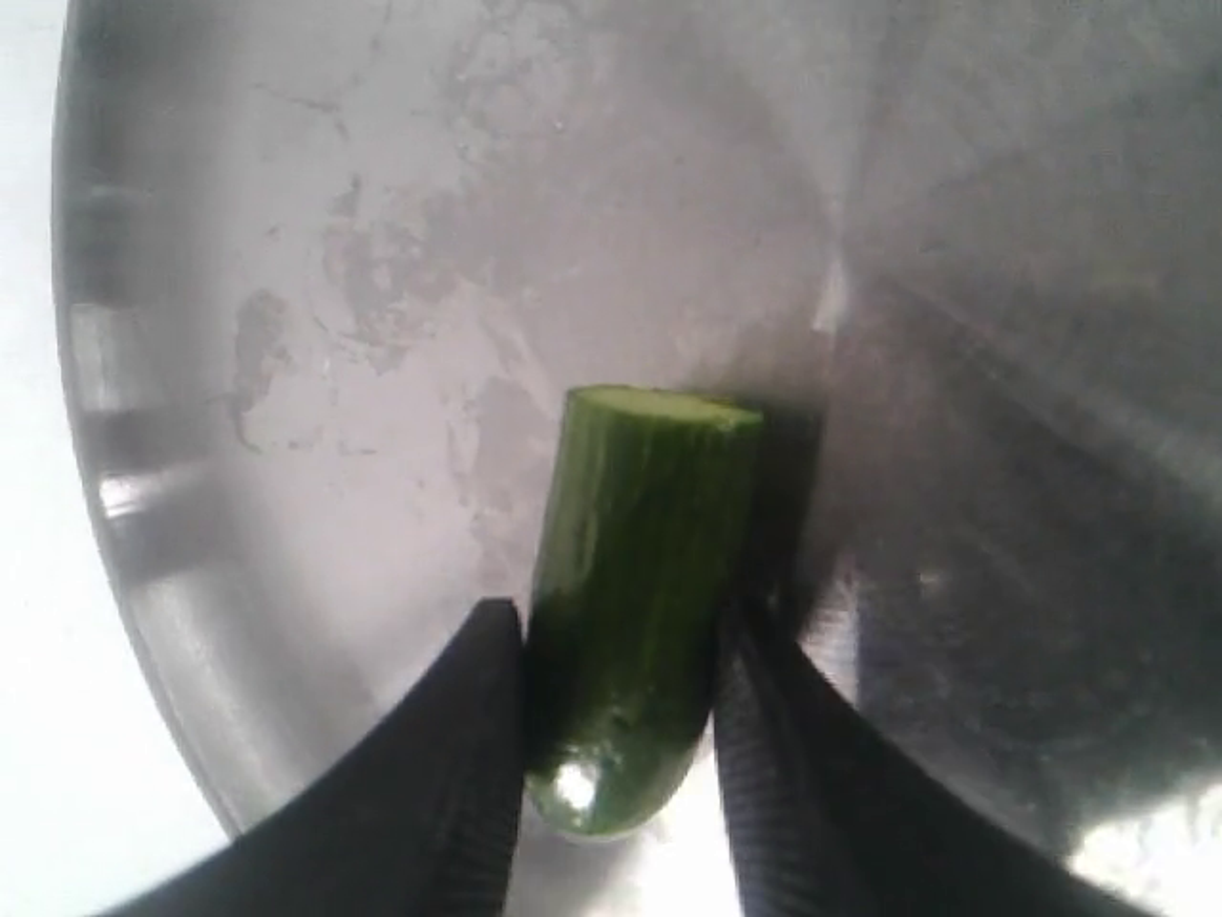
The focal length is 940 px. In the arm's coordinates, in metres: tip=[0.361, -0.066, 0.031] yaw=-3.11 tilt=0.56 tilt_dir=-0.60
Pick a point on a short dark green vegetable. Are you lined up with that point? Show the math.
Short dark green vegetable: pixel (640, 602)
Going straight down, the gripper lands at: (621, 666)
Gap right in the image ≈ 0.007 m
Gap up in the image ≈ 0.011 m
Image right, in the arm's axes = (cos(yaw), sin(yaw)) = (cos(-3.11), sin(-3.11)) = (-1.000, -0.032)
Image up, in the arm's axes = (-sin(yaw), cos(yaw)) = (0.032, -1.000)
Move = gap right × image right + gap up × image up = 0.007 × (-1.000, -0.032) + 0.011 × (0.032, -1.000) = (-0.007, -0.011) m
New position = tip + move = (0.361, -0.066) + (-0.007, -0.011) = (0.354, -0.077) m
Distance to move = √((-0.007)² + (-0.011)²) = 0.013 m
Lined up (within 0.02 m)? 0.013 < 0.02, so yes
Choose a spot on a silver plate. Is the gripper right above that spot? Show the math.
Silver plate: pixel (346, 287)
Going straight down, the gripper lands at: (621, 666)
Gap right in the image ≈ -0.055 m
Gap up in the image ≈ 0.052 m
Image right, in the arm's axes = (cos(yaw), sin(yaw)) = (cos(-3.11), sin(-3.11)) = (-1.000, -0.032)
Image up, in the arm's axes = (-sin(yaw), cos(yaw)) = (0.032, -1.000)
Move = gap right × image right + gap up × image up = -0.055 × (-1.000, -0.032) + 0.052 × (0.032, -1.000) = (0.057, -0.050) m
New position = tip + move = (0.361, -0.066) + (0.057, -0.050) = (0.418, -0.116) m
Distance to move = √(0.057² + (-0.050)²) = 0.076 m
Lined up (within 0.02 m)? 0.076 ≥ 0.02, so no
